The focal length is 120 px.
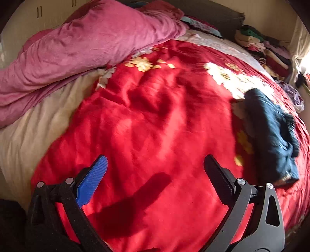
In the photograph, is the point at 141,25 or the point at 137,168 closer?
the point at 137,168

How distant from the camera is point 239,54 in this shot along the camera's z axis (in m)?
0.657

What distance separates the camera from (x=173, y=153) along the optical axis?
14.3 cm

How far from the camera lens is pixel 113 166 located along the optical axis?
125 millimetres

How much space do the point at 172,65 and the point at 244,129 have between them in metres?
0.220

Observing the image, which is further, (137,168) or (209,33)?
(209,33)

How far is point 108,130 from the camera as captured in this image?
5.79 inches

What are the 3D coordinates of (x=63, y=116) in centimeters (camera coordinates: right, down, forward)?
(-17.3, -1.3, 17.9)

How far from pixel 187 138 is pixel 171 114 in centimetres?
4.6

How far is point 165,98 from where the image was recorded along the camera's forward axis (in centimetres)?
20.3

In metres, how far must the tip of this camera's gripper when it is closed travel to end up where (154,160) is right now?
0.009

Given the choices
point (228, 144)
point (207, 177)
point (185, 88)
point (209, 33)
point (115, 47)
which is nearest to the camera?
point (207, 177)

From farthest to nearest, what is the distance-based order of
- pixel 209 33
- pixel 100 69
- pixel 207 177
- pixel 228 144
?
pixel 209 33
pixel 100 69
pixel 228 144
pixel 207 177

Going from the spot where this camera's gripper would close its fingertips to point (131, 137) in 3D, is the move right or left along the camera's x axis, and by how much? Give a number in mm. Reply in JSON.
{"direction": "left", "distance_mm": 29}

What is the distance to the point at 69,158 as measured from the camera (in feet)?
0.389

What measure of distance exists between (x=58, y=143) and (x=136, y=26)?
13.56 inches

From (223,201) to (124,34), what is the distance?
36.2 centimetres

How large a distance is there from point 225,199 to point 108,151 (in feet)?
0.427

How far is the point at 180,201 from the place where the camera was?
0.363ft

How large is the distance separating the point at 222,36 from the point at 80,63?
1.691 metres

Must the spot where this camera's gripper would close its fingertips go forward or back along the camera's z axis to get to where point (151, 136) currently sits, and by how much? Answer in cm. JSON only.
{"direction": "forward", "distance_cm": 2.2}

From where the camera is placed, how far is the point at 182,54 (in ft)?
1.136

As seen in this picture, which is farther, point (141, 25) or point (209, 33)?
point (209, 33)

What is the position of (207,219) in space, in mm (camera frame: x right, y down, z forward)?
(62, 113, 96)

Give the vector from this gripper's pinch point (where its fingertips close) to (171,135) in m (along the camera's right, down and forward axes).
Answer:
(0.023, -0.019, 0.027)

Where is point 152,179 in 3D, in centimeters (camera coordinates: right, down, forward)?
(-0.3, 6.1, 12.2)

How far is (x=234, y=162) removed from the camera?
0.139 meters
